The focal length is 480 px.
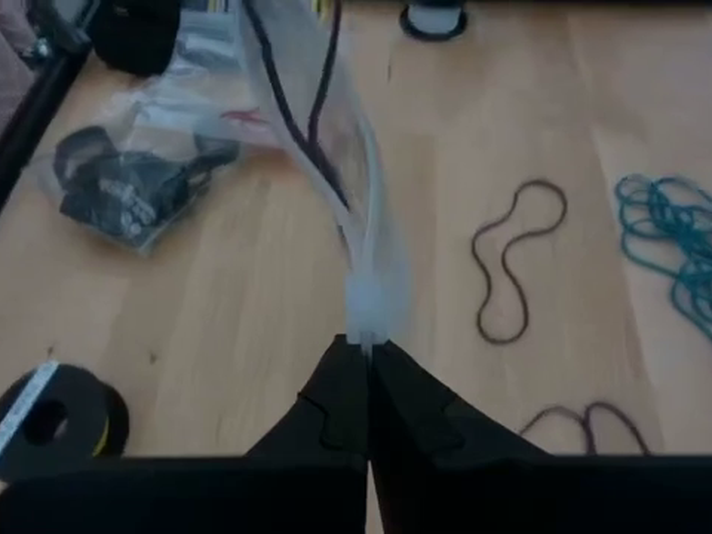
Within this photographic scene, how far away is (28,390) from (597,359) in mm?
338

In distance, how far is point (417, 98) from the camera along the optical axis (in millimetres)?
429

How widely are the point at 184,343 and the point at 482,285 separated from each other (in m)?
0.203

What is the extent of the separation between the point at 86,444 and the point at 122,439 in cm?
3.0

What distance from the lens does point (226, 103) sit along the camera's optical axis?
400mm

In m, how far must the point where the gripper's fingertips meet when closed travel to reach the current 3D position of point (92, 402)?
0.215

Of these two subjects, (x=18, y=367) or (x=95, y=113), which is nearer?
(x=18, y=367)

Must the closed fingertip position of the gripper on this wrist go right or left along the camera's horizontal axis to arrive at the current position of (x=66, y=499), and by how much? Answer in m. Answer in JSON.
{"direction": "left", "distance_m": 0.024}

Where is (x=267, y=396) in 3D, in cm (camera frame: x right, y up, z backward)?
(-5.4, -8.0, -29.1)

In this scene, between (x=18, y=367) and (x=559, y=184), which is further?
(x=559, y=184)

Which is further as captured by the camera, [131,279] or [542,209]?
[542,209]

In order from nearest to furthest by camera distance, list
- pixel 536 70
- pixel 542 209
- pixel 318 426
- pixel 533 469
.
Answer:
pixel 533 469 < pixel 318 426 < pixel 542 209 < pixel 536 70

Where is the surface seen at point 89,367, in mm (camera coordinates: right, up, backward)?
(-173, -65, -298)

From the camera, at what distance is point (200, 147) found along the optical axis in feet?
1.207

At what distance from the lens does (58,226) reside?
0.354 meters

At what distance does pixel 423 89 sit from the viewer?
0.435 meters

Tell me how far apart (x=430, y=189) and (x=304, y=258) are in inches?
4.47

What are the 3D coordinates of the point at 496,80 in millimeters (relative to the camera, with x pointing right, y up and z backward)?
(126, 168, -442)

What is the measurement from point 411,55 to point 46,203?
1.140 ft

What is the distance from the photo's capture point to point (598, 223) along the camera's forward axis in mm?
362

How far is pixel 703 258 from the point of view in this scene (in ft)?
1.130

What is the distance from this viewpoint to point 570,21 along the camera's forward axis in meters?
0.488

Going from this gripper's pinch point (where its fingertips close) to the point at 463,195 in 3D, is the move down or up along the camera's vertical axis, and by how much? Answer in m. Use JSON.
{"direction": "up", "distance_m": 0.075}

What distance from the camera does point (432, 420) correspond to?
0.222 ft

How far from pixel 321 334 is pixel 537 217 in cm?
18.3

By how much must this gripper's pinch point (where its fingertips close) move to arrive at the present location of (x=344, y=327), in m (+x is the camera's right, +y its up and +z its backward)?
(-0.010, -0.019, -0.206)

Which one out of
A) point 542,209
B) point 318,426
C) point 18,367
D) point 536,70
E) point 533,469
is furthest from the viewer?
point 536,70
